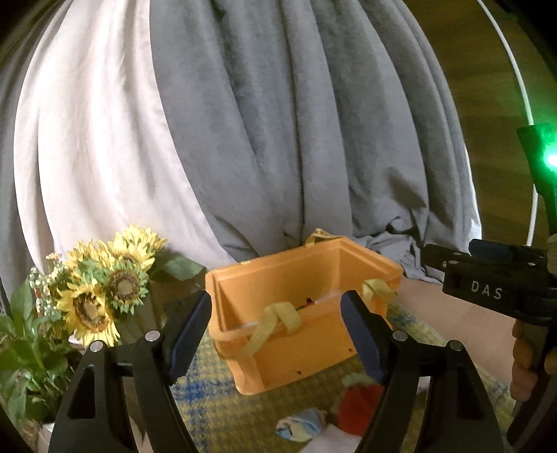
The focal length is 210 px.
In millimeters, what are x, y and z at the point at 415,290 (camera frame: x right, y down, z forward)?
(347, 133, 441)

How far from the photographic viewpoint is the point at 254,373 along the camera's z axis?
0.250 m

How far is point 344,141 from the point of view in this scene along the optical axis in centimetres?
47.0

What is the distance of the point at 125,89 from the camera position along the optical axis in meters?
0.266

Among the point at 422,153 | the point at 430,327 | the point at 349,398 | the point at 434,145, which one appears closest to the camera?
the point at 349,398

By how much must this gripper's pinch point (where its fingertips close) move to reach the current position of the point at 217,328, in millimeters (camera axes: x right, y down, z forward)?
(-69, 74, 102)

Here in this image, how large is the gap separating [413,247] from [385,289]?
1.163 feet

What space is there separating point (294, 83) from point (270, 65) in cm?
6.3

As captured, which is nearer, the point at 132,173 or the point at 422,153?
the point at 132,173

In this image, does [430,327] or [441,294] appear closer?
[430,327]

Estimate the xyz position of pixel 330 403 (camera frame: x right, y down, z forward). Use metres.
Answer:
(0.077, 0.237, 0.231)

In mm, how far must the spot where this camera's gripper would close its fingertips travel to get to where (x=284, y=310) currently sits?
114

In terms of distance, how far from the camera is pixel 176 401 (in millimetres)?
244

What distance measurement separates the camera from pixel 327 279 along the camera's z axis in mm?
455

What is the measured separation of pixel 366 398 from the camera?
0.581 feet

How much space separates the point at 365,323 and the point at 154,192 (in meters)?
0.417

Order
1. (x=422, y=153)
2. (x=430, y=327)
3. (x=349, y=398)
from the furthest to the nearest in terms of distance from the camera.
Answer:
(x=422, y=153)
(x=430, y=327)
(x=349, y=398)

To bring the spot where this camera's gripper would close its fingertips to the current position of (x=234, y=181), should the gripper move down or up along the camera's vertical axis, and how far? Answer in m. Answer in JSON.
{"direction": "up", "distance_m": 0.136}

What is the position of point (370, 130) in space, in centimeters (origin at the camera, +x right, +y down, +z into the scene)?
(20.9, -23.5, 39.8)

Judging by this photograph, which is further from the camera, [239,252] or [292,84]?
[239,252]

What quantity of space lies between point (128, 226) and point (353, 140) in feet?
1.750

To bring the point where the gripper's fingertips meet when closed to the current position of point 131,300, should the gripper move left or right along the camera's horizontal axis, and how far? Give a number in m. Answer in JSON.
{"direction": "left", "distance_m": 0.177}

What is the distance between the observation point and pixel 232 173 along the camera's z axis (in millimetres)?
375

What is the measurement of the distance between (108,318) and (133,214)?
24.1 centimetres

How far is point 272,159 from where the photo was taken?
39.6 cm

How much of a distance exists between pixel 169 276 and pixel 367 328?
363 mm

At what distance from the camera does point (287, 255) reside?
0.416 metres
